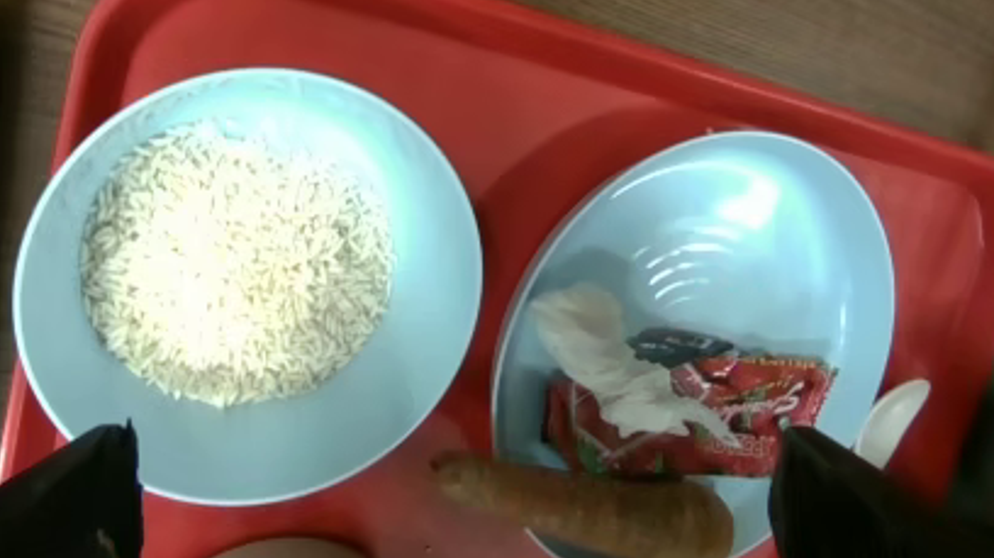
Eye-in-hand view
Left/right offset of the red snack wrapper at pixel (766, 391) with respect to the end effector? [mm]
Should be 126 mm right.
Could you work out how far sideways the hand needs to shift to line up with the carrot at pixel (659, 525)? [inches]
Looks like 3 in right.
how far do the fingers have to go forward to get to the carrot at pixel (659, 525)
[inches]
Close to 5 in.
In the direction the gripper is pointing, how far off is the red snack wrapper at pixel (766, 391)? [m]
About 0.18 m.
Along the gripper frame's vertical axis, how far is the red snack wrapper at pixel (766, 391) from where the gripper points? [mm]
Go 145 mm down.
